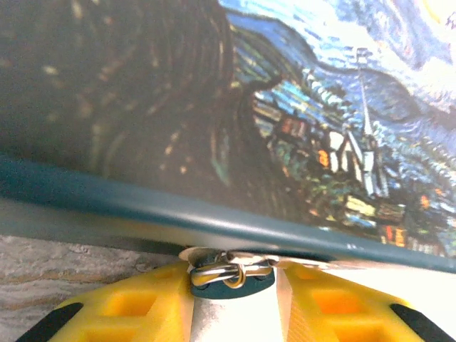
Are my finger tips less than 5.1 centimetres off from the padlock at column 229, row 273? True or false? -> True
